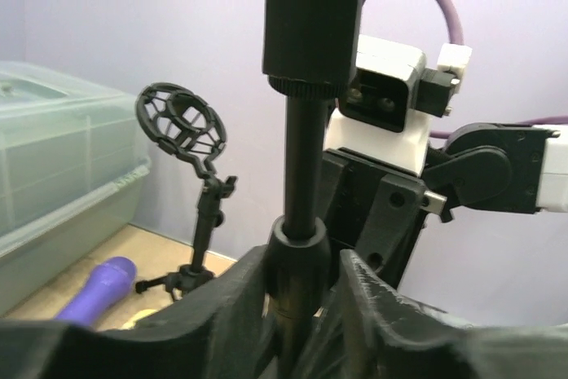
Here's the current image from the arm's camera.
- On a centred gripper, which side is a bumper pad against the purple microphone least needed, right or left?
1: left
2: right
- 2
- Reading the camera's view from left to right, is the gripper reached after the purple microphone?
1: no
2: yes
- 2
